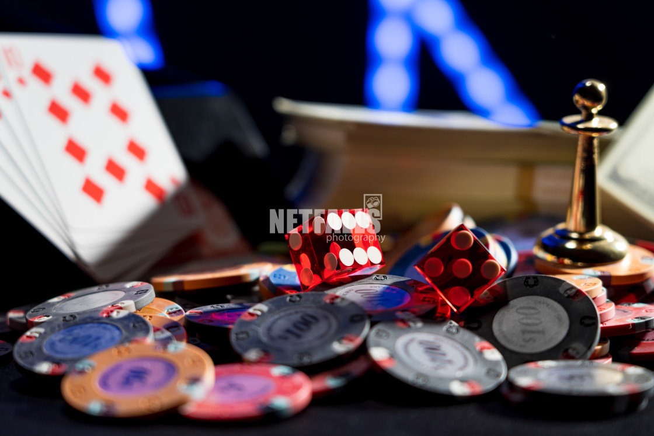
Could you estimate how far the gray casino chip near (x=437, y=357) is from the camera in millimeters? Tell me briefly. 248 mm from the camera.
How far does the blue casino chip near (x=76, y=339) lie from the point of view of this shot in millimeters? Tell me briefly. About 260 mm from the camera.
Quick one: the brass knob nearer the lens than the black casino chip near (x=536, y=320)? No.
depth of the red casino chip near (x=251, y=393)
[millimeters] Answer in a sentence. It's 231 mm away.
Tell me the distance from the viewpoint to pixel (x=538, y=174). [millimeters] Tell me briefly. Maybe 423 mm.
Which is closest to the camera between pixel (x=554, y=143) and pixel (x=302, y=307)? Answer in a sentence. Pixel (x=302, y=307) is closest.
